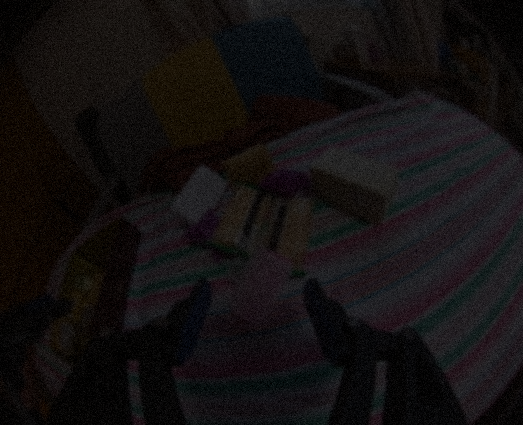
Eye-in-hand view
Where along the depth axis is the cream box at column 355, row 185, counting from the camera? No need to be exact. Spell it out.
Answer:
one hundred eighty-three millimetres
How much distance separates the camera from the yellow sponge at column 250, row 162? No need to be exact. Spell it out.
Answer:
two hundred seventy millimetres
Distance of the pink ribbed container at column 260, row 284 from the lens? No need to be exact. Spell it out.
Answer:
one hundred sixty millimetres
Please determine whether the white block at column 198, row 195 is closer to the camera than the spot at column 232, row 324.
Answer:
no
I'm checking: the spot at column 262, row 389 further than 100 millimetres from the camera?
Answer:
yes
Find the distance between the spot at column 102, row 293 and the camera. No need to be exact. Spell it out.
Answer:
two hundred eight millimetres
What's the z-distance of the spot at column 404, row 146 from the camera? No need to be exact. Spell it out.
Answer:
two hundred fifty millimetres
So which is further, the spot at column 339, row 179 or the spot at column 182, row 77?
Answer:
the spot at column 182, row 77
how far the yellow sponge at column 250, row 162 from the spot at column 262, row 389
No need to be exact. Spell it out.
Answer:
two hundred sixty-nine millimetres
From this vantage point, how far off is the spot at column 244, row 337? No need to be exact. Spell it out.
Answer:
one hundred seventy-two millimetres
